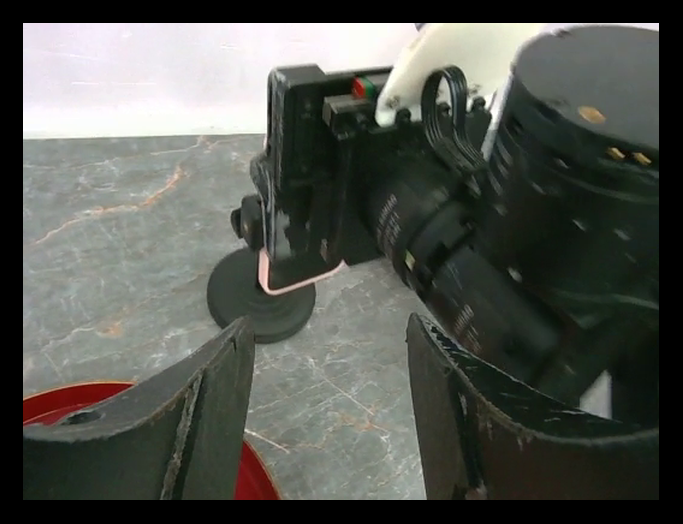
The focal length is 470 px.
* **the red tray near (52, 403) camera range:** 38.2 centimeters
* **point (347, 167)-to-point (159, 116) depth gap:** 40.2 centimeters
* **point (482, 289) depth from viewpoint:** 16.3 centimeters
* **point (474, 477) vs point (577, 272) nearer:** Point (474, 477)
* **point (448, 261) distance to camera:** 17.6 centimeters
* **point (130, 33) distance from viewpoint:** 51.7 centimeters
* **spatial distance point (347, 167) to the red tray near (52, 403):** 34.1 centimeters
